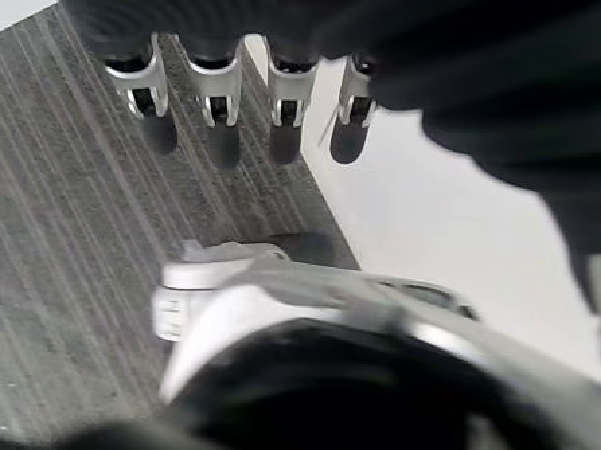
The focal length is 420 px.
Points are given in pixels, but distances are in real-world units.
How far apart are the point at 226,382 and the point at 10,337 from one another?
2.210ft

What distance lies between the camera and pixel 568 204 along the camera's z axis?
6.7cm

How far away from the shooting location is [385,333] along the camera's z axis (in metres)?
0.075

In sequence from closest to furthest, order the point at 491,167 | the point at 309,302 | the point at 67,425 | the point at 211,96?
1. the point at 491,167
2. the point at 309,302
3. the point at 211,96
4. the point at 67,425

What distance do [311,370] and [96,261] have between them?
62.9 cm

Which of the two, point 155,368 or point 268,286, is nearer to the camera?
point 268,286

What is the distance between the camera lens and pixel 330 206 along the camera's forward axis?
0.638 m

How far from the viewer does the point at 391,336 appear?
74 mm

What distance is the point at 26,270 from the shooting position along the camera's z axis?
2.012 ft

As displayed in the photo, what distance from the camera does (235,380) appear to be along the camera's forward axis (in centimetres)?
7.8

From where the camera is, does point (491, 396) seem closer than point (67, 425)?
Yes

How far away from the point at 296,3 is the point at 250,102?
0.631 metres

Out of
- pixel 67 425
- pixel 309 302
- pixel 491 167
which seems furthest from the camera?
pixel 67 425

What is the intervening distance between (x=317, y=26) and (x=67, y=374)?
692 mm

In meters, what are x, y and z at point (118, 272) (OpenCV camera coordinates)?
(-0.276, 0.071, 0.619)

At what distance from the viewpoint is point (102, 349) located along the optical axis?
1.987 feet

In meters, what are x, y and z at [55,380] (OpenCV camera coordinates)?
(-0.365, 0.232, 0.599)

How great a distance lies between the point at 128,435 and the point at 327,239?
587 mm

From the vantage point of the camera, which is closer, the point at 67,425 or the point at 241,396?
the point at 241,396

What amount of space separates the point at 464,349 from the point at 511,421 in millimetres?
13

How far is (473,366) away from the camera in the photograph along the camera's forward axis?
70 mm

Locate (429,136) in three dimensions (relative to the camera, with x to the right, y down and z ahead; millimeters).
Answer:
(19, -13, 65)

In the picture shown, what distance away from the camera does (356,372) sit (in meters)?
0.072
